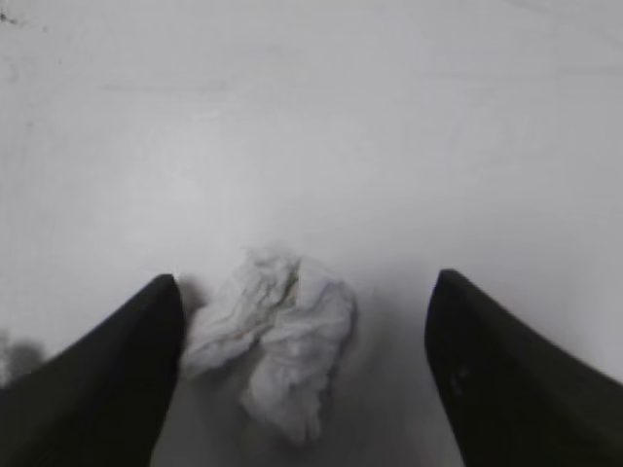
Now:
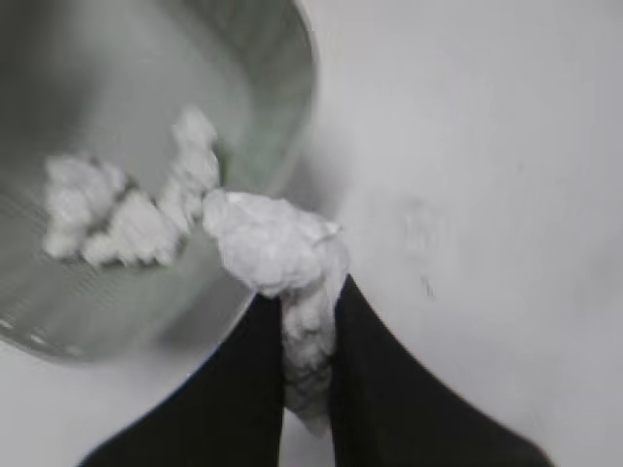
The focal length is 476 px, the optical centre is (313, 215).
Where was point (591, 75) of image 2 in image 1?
out of view
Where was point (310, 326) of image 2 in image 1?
moved
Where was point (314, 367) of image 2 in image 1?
moved
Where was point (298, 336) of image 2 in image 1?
moved
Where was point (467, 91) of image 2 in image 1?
out of view
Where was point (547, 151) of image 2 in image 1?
out of view
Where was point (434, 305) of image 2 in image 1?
[37, 26]
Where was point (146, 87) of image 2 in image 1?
out of view
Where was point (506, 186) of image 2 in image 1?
out of view
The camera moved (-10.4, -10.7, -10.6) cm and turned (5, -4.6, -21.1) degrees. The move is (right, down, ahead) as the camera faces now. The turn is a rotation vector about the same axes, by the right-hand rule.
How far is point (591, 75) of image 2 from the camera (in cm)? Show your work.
Match in image 1: out of view, so can't triangulate
Estimated depth ≈ 26.3 cm
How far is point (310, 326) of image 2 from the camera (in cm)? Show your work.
Match in image 1: it moved, so can't triangulate
Estimated depth ≈ 10.1 cm
